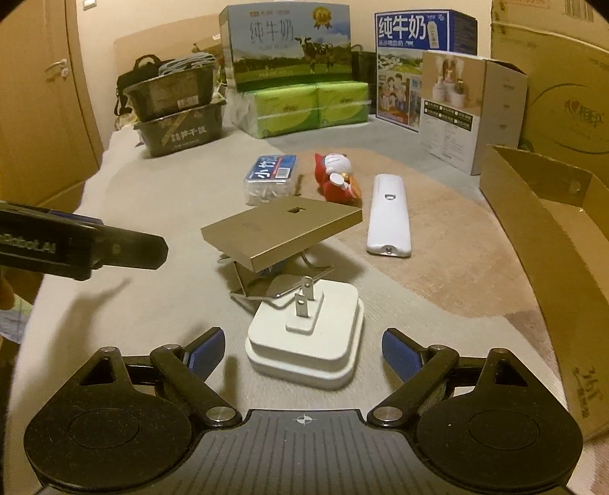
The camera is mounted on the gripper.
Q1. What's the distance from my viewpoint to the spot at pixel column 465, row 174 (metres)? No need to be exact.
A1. about 0.36 m

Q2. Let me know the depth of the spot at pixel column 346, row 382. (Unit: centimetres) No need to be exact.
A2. about 15 cm

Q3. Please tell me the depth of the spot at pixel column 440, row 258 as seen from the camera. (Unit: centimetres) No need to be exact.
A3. about 23 cm

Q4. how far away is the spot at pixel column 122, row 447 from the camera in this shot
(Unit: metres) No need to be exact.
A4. about 0.04 m

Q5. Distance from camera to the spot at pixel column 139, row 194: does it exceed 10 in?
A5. yep

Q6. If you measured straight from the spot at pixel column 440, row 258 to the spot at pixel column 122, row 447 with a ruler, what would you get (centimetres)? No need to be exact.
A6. about 24 cm

